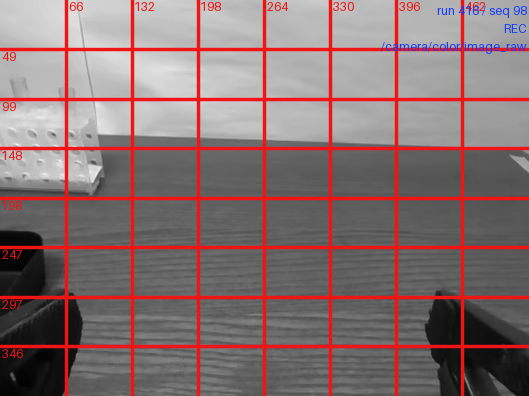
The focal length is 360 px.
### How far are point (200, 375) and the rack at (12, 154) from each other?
34.9 centimeters

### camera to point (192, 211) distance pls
43.6 centimeters

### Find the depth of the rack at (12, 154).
41.7 centimeters

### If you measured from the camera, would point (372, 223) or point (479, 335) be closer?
Point (479, 335)

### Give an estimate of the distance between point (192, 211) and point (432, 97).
46.1 centimeters

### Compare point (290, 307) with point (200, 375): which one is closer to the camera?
Point (200, 375)

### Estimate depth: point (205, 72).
56.8 centimeters

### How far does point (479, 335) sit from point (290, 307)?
25.7 centimeters

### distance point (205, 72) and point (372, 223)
34.5 centimeters

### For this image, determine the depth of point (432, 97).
62.4 centimeters

